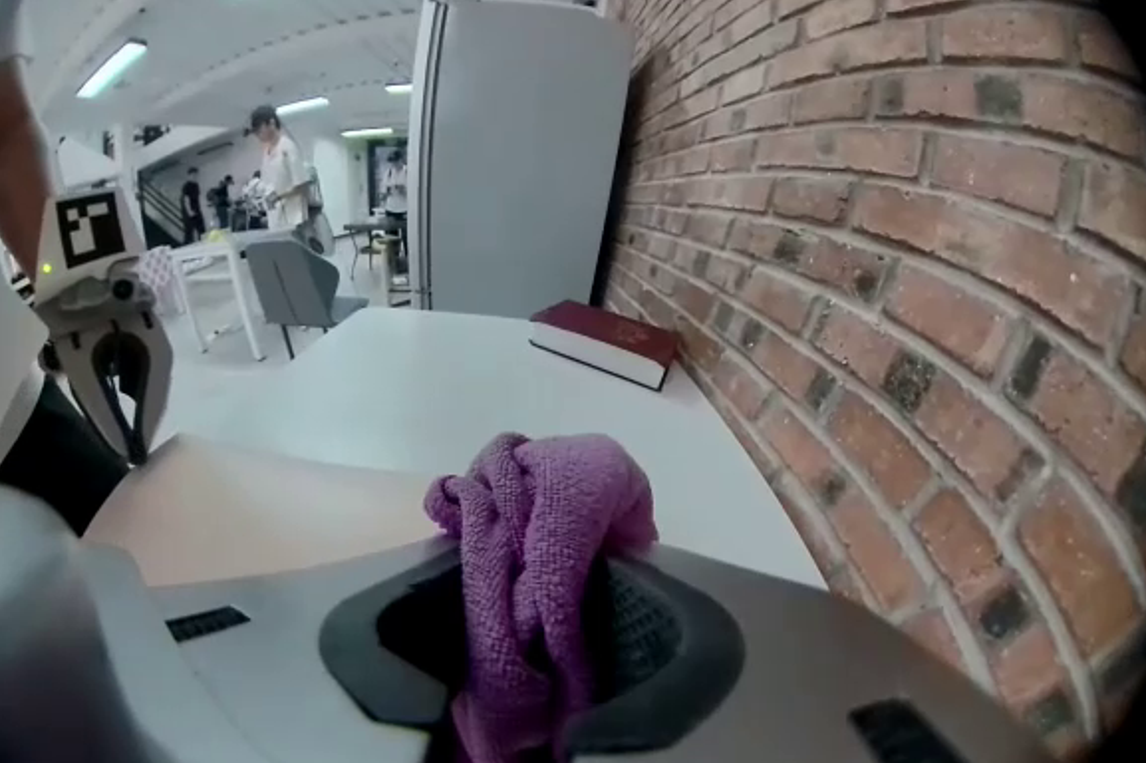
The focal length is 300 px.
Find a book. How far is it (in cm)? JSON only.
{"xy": [636, 350], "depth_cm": 41.4}
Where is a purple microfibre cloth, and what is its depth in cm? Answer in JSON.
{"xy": [535, 509], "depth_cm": 8.1}
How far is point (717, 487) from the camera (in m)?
0.270
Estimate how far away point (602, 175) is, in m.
0.725
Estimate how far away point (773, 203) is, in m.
0.284
